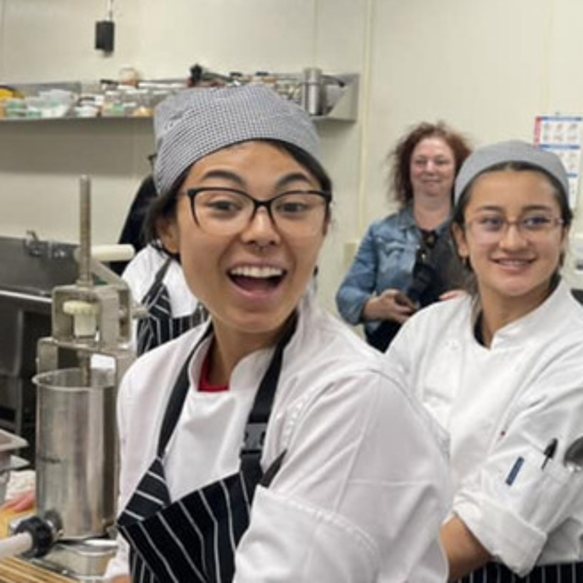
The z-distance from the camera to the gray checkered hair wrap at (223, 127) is 1.81 m.
